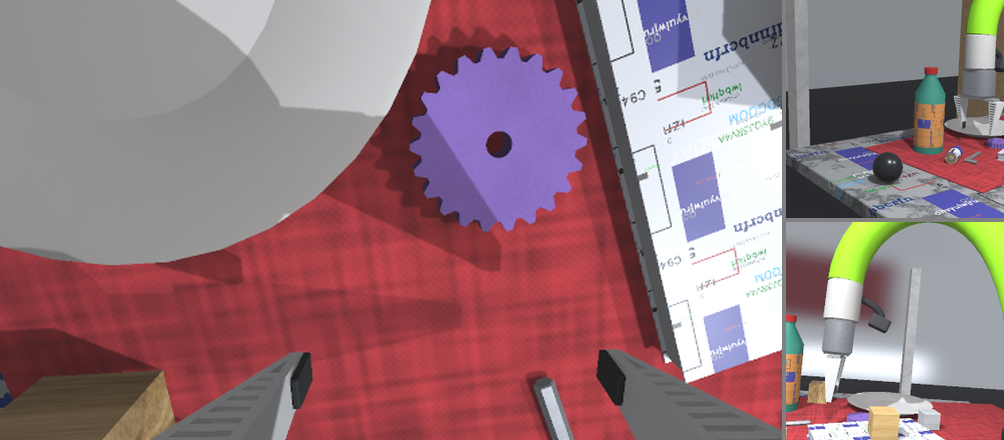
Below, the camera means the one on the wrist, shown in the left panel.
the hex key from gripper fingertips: 7.8 cm
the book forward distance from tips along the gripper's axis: 2.8 cm
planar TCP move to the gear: Right: 2.1 cm, up: 5.8 cm
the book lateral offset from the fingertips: Right: 8.4 cm
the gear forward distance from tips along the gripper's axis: 2.8 cm
